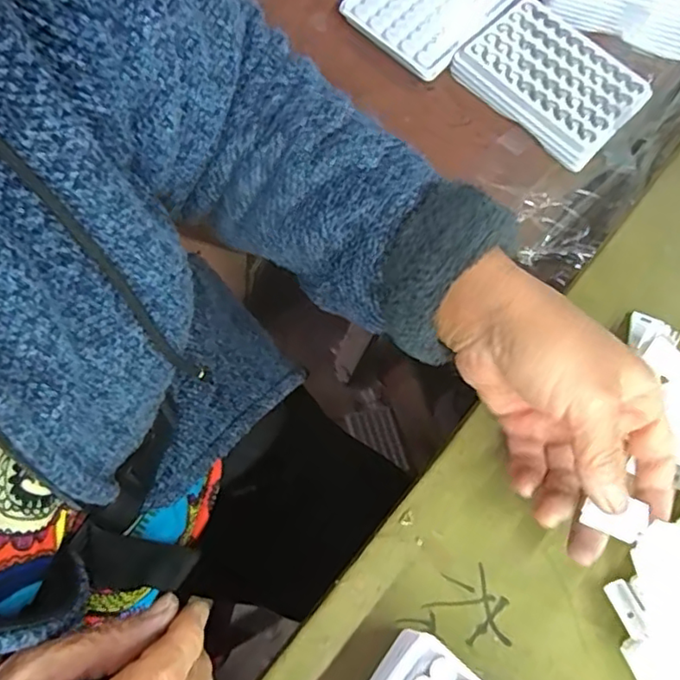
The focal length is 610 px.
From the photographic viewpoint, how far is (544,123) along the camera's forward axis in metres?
0.46

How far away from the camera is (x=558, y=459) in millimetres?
320

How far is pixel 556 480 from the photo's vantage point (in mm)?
313

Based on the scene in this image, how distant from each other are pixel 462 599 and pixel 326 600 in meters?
0.07

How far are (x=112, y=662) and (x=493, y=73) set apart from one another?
0.45 meters

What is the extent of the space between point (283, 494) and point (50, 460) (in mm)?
276

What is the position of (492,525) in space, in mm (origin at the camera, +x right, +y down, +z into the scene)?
(83, 101, 330)

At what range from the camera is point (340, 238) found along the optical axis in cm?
31.2

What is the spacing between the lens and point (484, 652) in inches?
12.08

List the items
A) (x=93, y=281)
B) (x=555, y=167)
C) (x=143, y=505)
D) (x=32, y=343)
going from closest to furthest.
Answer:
(x=32, y=343) → (x=93, y=281) → (x=143, y=505) → (x=555, y=167)

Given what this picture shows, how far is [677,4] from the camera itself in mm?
471

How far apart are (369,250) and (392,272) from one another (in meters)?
0.02

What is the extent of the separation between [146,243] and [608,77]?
0.39m

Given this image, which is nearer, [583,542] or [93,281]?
[93,281]

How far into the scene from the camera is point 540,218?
1.477 ft

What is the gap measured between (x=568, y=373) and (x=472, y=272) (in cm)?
6.1

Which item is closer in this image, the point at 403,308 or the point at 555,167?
the point at 403,308

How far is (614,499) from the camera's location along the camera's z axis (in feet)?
0.91

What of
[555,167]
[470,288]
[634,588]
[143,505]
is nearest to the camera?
[470,288]

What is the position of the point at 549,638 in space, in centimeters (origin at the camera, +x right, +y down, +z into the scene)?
(10.9, 15.5, 31.3)

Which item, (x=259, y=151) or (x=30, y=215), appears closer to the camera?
(x=30, y=215)

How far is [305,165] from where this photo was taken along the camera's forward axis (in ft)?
1.04

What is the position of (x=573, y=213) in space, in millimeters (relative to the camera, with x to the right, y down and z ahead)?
(170, -91, 452)
